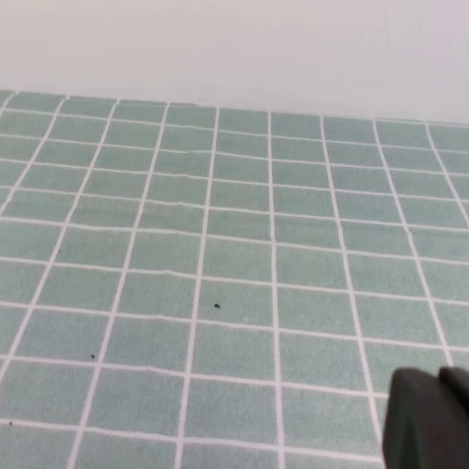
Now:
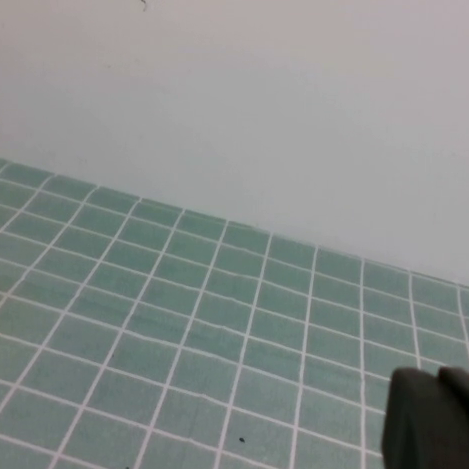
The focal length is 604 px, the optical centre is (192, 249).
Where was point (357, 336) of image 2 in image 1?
[327, 187]
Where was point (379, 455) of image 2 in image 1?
[369, 294]
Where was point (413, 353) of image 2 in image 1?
[389, 192]
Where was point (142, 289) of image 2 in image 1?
[83, 182]
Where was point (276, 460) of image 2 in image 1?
[258, 318]
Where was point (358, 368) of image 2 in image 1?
[333, 217]
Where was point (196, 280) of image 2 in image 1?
[142, 164]
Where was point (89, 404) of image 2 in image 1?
[39, 302]
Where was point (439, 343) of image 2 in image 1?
[415, 179]
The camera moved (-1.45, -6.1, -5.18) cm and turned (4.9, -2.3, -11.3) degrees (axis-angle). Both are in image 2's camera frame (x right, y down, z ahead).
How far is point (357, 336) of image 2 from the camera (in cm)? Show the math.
Same point in image 1: (327, 187)
Lens distortion: small
Without the rotation = (327, 187) rotated by (-4.9, 2.3, 11.3) degrees = (357, 268)
Disparity in y = 268 - 336 = -68 px
Pixels from centre = 268 - 249 = 19 px
Depth = (focal length · move down - pixels from centre · move ahead) / disparity = (604 · (-6.1) - 19 · (-5.18)) / (-68) = (-3684.4 - (-98.42)) / (-68) = -3585.98 / (-68) = 52.7 cm
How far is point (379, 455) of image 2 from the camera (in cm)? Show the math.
Same point in image 1: (369, 294)
Lens distortion: small
Without the rotation = (369, 294) rotated by (-4.9, 2.3, 11.3) degrees = (380, 384)
Disparity in y = 384 - 455 = -71 px
Pixels from centre = 384 - 249 = 135 px
Depth = (focal length · move down - pixels from centre · move ahead) / disparity = (604 · (-6.1) - 135 · (-5.18)) / (-71) = (-3684.4 - (-699.3)) / (-71) = -2985.1 / (-71) = 42.0 cm
